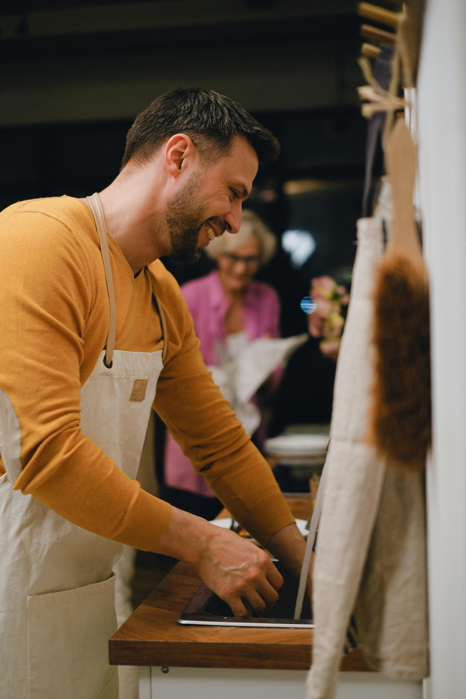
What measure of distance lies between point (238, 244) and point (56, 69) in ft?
7.87

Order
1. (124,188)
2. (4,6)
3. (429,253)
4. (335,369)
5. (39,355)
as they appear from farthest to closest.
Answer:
(335,369) → (4,6) → (124,188) → (39,355) → (429,253)

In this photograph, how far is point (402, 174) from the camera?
56 centimetres

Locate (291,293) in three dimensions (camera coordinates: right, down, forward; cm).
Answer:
(41, -40, 414)

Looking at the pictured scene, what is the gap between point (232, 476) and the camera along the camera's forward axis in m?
1.30

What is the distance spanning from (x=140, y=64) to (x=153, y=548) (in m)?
4.03

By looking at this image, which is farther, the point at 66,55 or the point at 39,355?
the point at 66,55

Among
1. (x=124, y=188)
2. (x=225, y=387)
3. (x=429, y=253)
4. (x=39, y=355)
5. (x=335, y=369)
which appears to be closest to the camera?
(x=429, y=253)

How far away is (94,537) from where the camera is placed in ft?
3.48

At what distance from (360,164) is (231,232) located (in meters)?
3.20

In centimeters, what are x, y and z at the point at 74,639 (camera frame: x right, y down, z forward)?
(-28, 52, 105)

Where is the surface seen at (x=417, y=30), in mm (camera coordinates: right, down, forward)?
(185, -319, 584)

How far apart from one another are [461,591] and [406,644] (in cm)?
17

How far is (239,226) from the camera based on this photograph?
1.23 metres

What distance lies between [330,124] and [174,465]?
2735 mm

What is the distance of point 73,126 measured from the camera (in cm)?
430

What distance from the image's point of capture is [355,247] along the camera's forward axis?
411 cm

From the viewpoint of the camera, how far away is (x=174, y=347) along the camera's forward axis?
1.34m

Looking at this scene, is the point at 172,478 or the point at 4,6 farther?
the point at 4,6

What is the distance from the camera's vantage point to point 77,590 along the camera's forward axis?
3.49ft

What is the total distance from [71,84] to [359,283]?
4.33 metres

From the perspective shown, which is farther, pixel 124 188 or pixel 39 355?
pixel 124 188

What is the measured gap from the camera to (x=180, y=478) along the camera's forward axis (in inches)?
104
